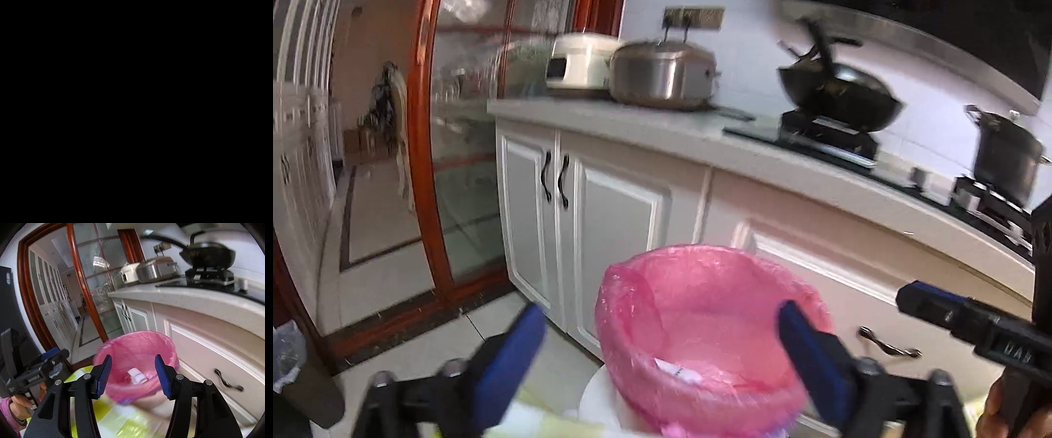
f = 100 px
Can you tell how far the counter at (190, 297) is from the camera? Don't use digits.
nineteen centimetres

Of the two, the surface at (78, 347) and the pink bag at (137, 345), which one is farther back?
the surface at (78, 347)

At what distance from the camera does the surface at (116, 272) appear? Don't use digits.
one hundred fourteen centimetres

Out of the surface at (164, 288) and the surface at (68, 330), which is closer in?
the surface at (164, 288)

